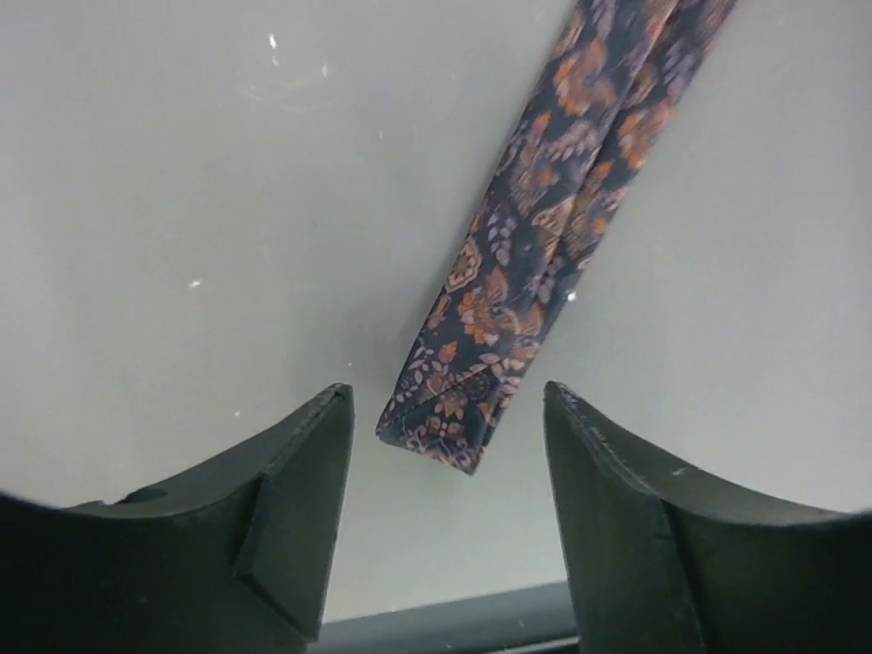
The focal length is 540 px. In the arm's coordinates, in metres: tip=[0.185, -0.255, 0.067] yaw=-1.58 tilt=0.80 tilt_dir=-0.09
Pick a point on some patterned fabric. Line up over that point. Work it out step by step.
Patterned fabric: at (628, 55)
Going straight down, the gripper lands at: (432, 375)
Offset right in the picture ~ 0.066 m
Offset up in the picture ~ 0.108 m
Picture right, in the arm's axes = (cos(yaw), sin(yaw)) = (cos(-1.58), sin(-1.58)) = (-0.009, -1.000)
Picture up, in the arm's axes = (-sin(yaw), cos(yaw)) = (1.000, -0.009)
Move = offset right * picture right + offset up * picture up = 0.066 * (-0.009, -1.000) + 0.108 * (1.000, -0.009) = (0.107, -0.067) m
New position = tip + move = (0.185, -0.255) + (0.107, -0.067) = (0.292, -0.322) m
Length of the move = sqrt(0.107**2 + (-0.067)**2) = 0.126 m
Already lined up (within 0.02 m)? 0.126 >= 0.02, so no
